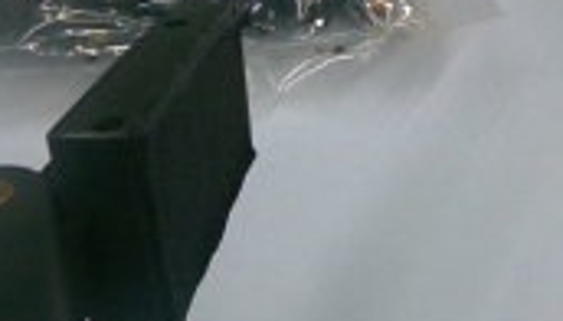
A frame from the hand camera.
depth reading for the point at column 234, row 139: 105mm
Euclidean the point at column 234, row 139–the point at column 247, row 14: 138mm
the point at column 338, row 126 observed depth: 239mm
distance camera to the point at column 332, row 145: 235mm
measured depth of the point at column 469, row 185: 228mm
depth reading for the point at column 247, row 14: 236mm
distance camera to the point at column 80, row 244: 83mm
